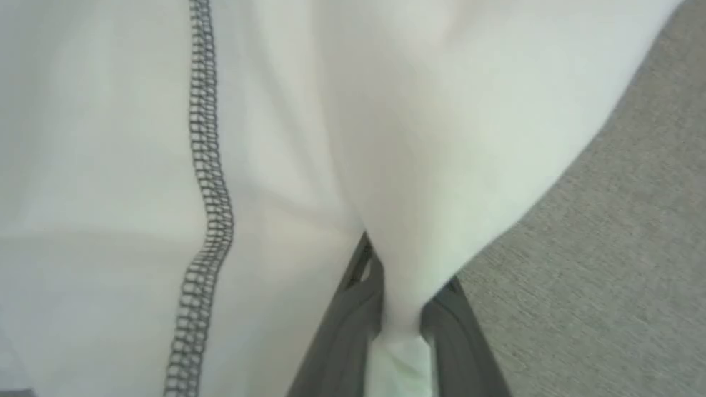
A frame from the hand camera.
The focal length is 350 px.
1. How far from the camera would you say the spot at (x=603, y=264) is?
10.5 cm
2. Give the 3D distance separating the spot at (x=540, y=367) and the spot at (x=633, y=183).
6.9 cm
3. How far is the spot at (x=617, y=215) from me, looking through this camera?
10.7 cm
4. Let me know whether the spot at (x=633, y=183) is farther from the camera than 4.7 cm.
Yes
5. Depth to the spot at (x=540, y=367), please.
10.2 cm
